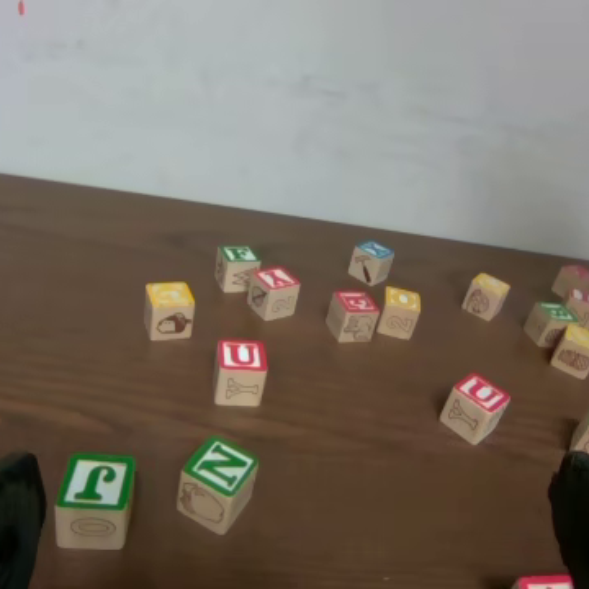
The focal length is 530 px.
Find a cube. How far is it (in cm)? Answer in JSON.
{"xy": [476, 403], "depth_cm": 34.4}
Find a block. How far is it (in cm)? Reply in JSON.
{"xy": [95, 499], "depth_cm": 23.4}
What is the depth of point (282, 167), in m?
0.60
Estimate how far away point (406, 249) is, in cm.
60.7
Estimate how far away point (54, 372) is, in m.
0.34
